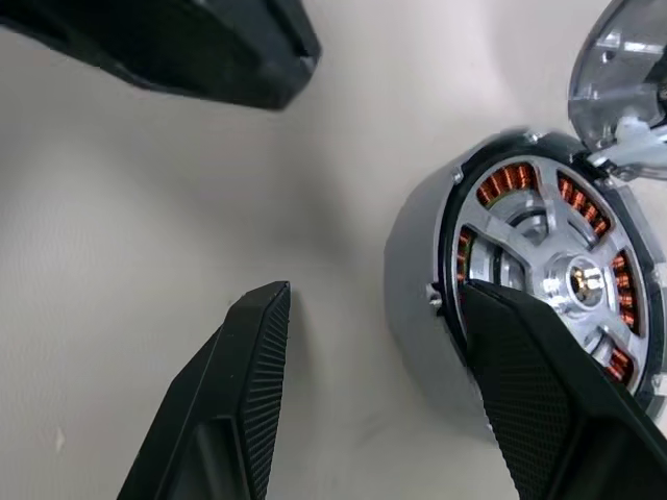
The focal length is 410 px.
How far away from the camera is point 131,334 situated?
0.09 metres

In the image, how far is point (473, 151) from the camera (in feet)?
0.36

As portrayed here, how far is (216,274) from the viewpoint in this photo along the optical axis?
102 millimetres

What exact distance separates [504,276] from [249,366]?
73 mm

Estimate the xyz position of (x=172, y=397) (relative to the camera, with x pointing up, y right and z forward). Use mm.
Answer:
(-22, -23, 61)

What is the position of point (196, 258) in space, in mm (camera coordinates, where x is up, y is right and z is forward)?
(-2, -31, 101)

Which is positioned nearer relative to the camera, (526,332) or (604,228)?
(526,332)

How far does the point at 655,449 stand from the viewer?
5.2cm

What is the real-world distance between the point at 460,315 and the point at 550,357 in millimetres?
31

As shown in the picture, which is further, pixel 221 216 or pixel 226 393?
pixel 221 216

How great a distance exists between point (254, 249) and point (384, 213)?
4.3 centimetres

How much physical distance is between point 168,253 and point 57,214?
0.03 meters

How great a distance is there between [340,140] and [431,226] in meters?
0.04

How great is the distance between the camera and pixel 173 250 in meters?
0.10

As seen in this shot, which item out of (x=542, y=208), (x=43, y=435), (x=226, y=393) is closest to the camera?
(x=226, y=393)

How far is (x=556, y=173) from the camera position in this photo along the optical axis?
4.69 inches

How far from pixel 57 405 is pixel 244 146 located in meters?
0.07

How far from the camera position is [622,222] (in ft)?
0.41

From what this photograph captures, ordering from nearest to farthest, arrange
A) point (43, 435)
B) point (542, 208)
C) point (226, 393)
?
point (226, 393) → point (43, 435) → point (542, 208)

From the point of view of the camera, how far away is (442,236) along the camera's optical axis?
3.94 inches

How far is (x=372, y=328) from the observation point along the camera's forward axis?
115 mm

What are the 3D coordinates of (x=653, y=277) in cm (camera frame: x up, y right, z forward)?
(-0.9, 9.9, 12.3)
